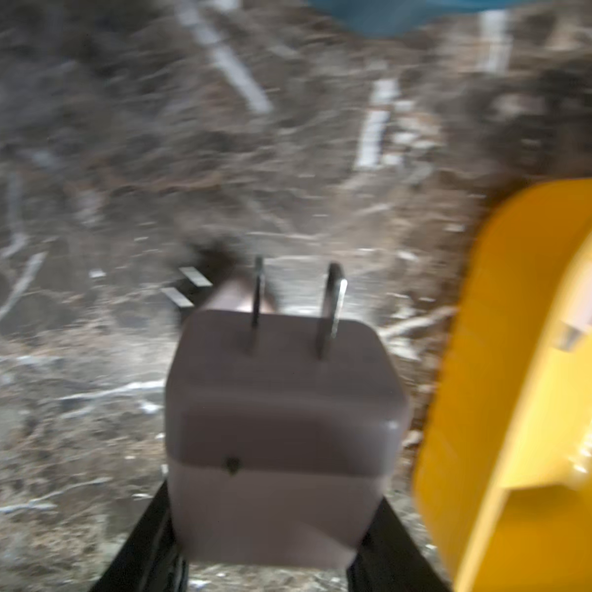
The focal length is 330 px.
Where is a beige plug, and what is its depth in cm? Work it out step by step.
Position in the image: (281, 425)
Opposite edges: (165, 417), (410, 417)
Size in the image = 410 - 165 = 245 px
Real size ≈ 4.3 cm
Distance from the camera = focal length × real size / size in the image = 330 × 4.3 / 245 = 5.8 cm
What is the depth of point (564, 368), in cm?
21.7
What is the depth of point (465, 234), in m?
0.18
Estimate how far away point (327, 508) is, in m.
0.07
